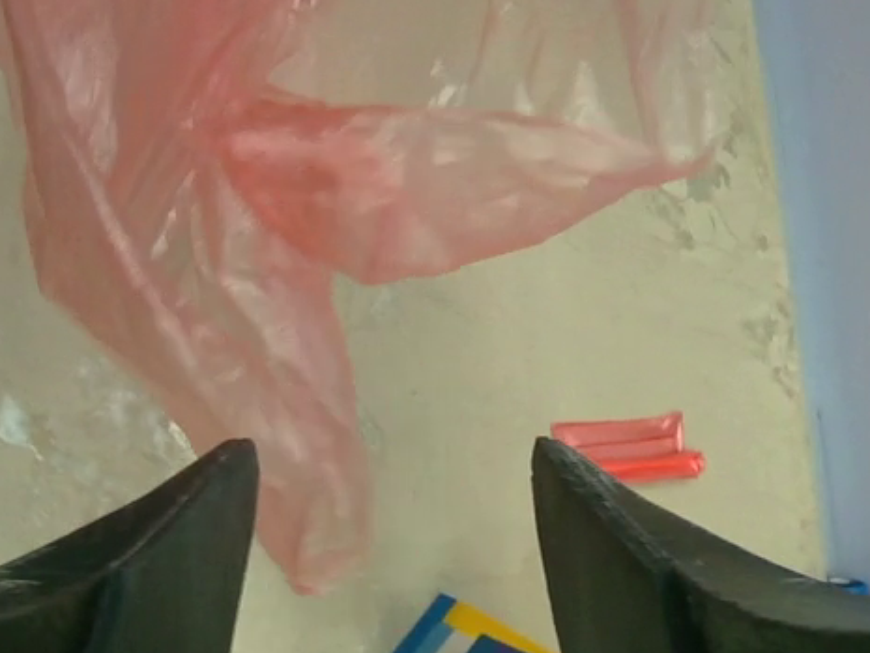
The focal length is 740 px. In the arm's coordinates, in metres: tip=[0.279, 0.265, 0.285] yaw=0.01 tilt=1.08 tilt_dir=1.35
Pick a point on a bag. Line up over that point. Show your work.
Bag: pixel (517, 66)
Spot straight below the gripper: (196, 470)
Offset right in the picture ≈ 0.203 m
Offset up in the picture ≈ 0.280 m
Picture right, in the arm's axes = (cos(yaw), sin(yaw)) = (cos(0.01), sin(0.01)) = (1.000, 0.010)
Picture up, in the arm's axes = (-sin(yaw), cos(yaw)) = (-0.010, 1.000)
Move = offset right · picture right + offset up · picture up = 0.203 · (1.000, 0.010) + 0.280 · (-0.010, 1.000) = (0.200, 0.282) m
New position = tip + move = (0.279, 0.265) + (0.200, 0.282) = (0.479, 0.547) m
Distance to move = √(0.200² + 0.282²) = 0.346 m
Already lined up (within 0.02 m)? 0.346 ≥ 0.02, so no
